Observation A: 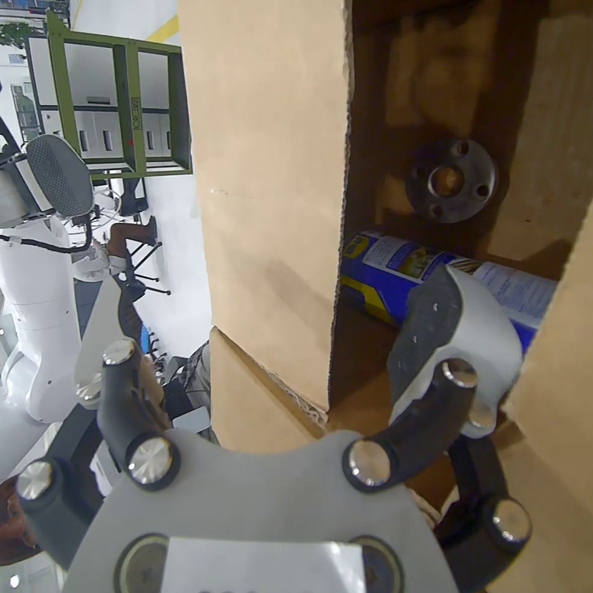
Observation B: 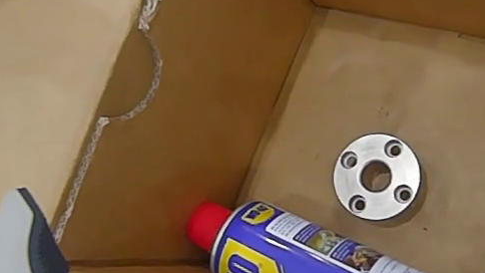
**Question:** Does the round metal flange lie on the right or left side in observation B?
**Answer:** right

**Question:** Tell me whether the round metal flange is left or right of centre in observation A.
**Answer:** right

